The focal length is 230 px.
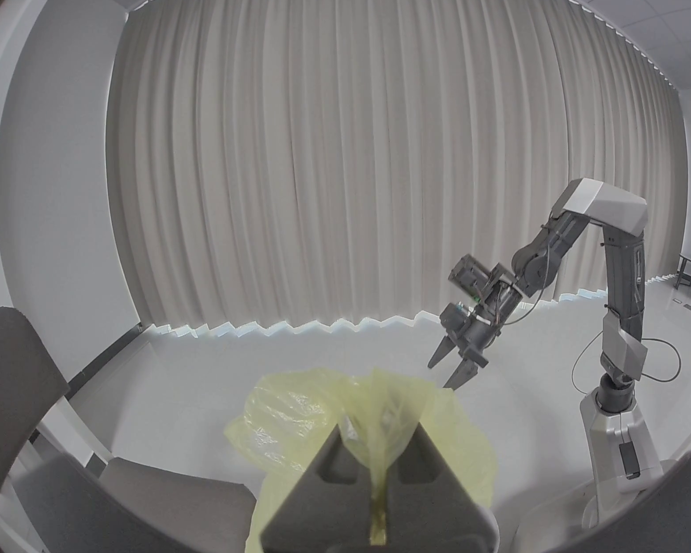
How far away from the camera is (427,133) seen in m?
1.116

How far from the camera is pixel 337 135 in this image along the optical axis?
1.169 metres

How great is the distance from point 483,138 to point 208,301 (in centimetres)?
211.1

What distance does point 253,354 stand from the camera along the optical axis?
1338mm

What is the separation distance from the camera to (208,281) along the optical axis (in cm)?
151.0

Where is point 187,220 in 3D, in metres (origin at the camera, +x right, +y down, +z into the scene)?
(-1.056, -0.362, 1.353)

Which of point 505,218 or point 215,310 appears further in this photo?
point 215,310

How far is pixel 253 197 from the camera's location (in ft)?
4.384

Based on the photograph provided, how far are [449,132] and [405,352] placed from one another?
129.2cm

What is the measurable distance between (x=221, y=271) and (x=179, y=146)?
0.885m

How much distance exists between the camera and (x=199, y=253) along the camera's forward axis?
4.717 feet

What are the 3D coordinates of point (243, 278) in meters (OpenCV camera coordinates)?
(-0.705, 0.016, 1.521)

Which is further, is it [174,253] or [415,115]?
[174,253]

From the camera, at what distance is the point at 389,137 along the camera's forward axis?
115.3cm

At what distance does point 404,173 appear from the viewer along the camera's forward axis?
3.963ft

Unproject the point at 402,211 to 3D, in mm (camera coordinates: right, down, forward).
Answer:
(333, -381, 1286)

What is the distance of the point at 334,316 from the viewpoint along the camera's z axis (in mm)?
1560

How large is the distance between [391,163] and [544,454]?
5.067ft

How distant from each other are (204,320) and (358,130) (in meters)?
1.683

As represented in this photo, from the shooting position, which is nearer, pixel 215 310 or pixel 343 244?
pixel 343 244

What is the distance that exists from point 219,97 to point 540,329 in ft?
8.456
